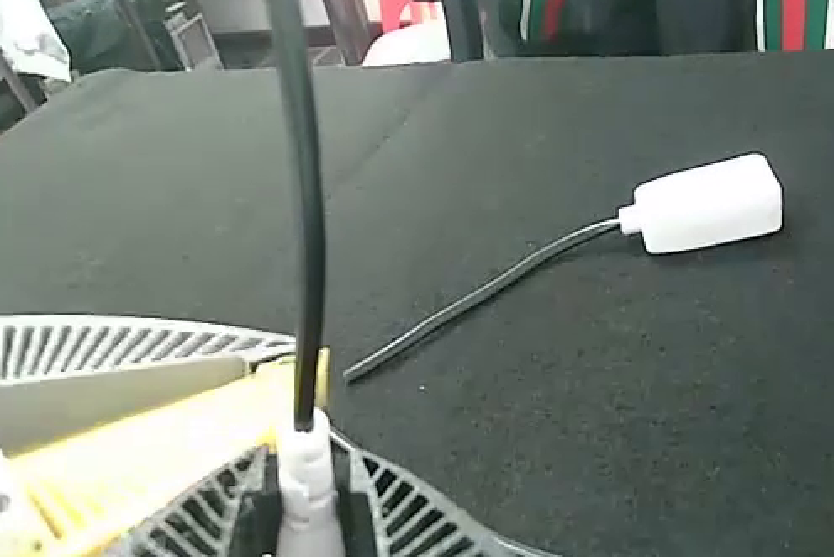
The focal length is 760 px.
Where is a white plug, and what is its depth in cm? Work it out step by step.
Pixel: (708, 206)
Opposite edges: (691, 168), (710, 245)
Size in pixels = sqrt((710 - 691)**2 + (245 - 168)**2) = 79 px
Physical size ~ 3.3 cm
Depth = focal length * physical size / size in pixels = 760 * 3.3 / 79 = 31.7 cm
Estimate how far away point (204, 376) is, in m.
0.150
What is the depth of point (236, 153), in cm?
51.2
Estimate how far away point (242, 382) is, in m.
0.144
